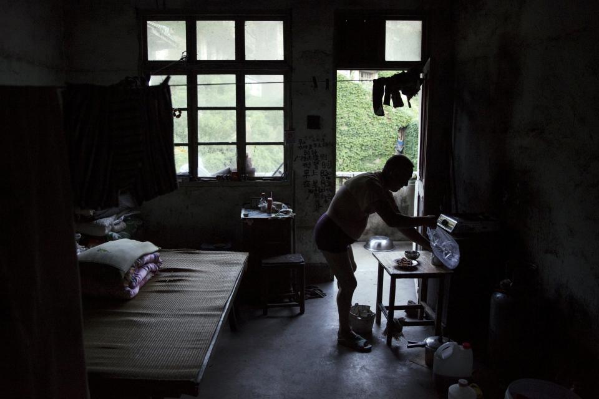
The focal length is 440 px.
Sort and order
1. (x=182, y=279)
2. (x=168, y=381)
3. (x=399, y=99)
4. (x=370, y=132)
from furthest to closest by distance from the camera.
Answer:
(x=370, y=132) > (x=399, y=99) > (x=182, y=279) > (x=168, y=381)

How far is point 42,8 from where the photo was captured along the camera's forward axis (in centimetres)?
511

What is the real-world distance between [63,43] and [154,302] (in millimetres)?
4028

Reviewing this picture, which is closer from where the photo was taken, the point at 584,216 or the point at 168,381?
the point at 168,381

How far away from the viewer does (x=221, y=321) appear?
300cm

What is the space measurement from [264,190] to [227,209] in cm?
55

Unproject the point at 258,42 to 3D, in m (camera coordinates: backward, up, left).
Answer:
(-5.64, 2.01, 0.53)

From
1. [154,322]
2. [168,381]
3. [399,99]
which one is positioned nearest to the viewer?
[168,381]

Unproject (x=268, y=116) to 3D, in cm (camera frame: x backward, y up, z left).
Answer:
(-576, 108, 40)

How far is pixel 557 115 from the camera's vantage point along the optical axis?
3.38 m

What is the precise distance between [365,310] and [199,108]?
329 centimetres

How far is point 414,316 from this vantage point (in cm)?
468

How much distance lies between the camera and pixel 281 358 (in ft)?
12.8

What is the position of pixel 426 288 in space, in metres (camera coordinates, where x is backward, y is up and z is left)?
(-4.59, -0.92, -1.32)

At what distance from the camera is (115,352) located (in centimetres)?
252

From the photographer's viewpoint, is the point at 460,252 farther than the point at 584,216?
Yes

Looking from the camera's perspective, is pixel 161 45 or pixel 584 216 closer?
pixel 584 216

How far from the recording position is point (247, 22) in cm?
563

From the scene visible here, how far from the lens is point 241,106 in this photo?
5703 mm

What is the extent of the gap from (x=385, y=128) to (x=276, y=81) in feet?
18.7

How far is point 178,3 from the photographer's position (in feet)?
18.0

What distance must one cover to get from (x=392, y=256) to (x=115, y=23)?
174 inches

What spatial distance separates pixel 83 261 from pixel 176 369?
140 cm
